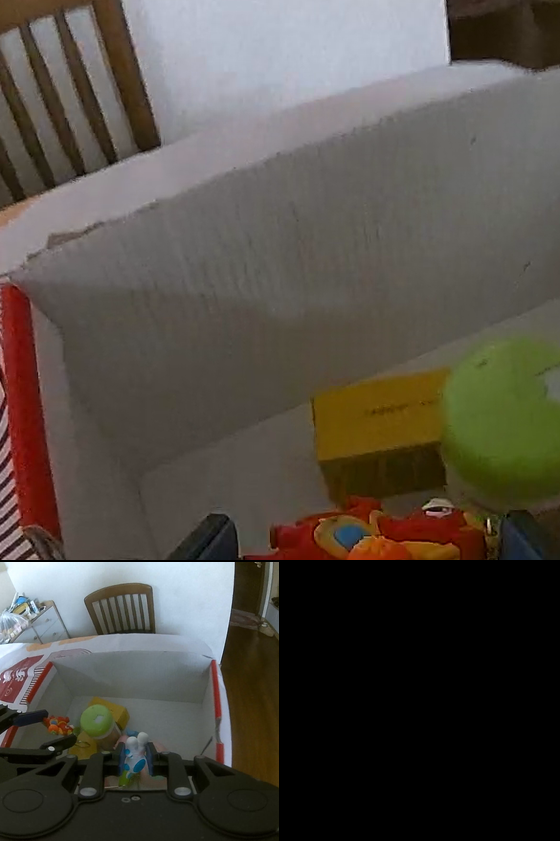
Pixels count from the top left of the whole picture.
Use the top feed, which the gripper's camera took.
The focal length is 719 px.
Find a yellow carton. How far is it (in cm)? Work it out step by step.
Pixel: (381, 429)
Endpoints: (376, 378), (392, 497)
Apparent size = √((392 - 376)² + (497 - 378)²) = 120 px
Real size ≈ 4.2 cm
Depth = focal length × real size / apparent size = 719 × 4.2 / 120 = 25.2 cm
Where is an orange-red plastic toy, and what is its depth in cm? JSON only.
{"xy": [367, 549], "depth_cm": 14.4}
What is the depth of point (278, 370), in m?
0.271
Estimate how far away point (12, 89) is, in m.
0.922
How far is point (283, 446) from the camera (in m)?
0.275
